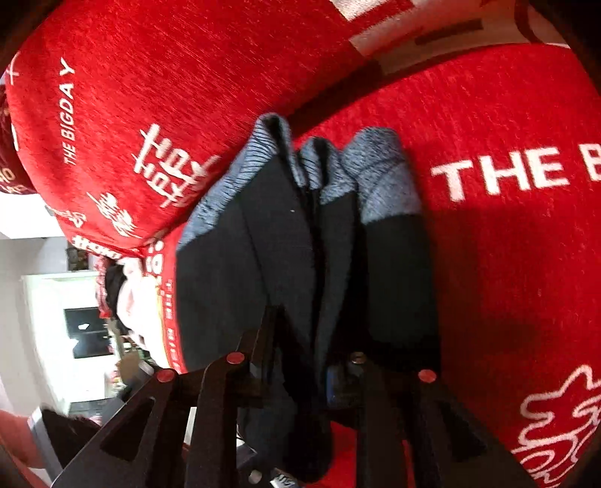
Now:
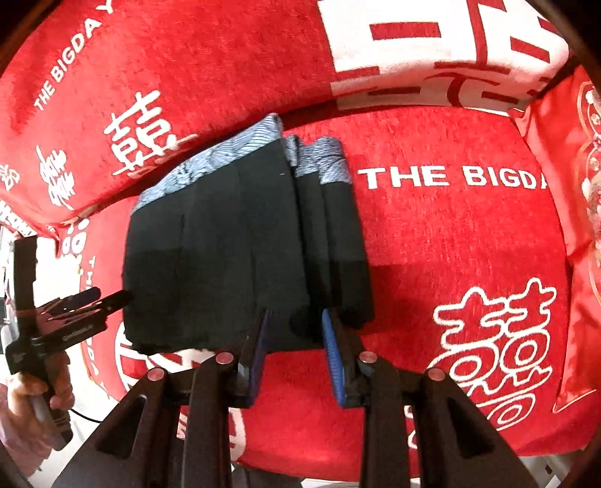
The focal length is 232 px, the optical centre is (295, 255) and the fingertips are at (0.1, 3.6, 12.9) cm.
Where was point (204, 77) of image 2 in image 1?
[190, 93]
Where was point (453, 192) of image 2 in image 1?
[574, 196]
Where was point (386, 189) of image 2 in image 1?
[479, 199]
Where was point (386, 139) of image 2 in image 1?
[464, 109]
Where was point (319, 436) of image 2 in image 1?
out of view
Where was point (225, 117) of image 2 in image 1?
[237, 129]
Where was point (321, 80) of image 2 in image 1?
[334, 41]
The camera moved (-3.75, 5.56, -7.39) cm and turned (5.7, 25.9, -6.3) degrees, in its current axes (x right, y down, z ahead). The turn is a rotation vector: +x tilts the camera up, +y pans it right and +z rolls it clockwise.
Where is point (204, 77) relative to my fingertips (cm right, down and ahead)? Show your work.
In image 1: (190, 93)
Lens distortion: large, but it mostly cancels out here
Corrected for the turn = (190, 93) rotated by (-5.7, -25.9, 6.3) degrees = (62, 55)
Shift in x = 62 - 204 = -142 px
Pixels from centre = 62 - 295 = -233 px
Depth = (focal length * move right - pixels from centre * move ahead) / shift = (232 * (-3.75) - (-233) * (-7.39)) / (-142) = (-870 - 1721.87) / (-142) = -2591.87 / (-142) = 18.3 cm
Right of the camera: about -10.0 cm
Down from the camera: about -19.5 cm
Offset = (right, down, depth) - fingertips = (-10.0, -19.5, 18.3) - (0.1, 3.6, 12.9) = (-10.1, -23.1, 5.4) cm
If I closed now, would that point be between the fingertips? no
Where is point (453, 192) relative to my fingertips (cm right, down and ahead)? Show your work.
In image 1: (574, 196)
Lens distortion: too large to triangulate
Estimated depth: about 18.9 cm
Right of the camera: about 16.0 cm
Down from the camera: about -6.5 cm
Offset = (right, down, depth) - fingertips = (16.0, -6.5, 18.9) - (0.1, 3.6, 12.9) = (15.9, -10.1, 6.0) cm
If I closed now, would that point be between the fingertips? no
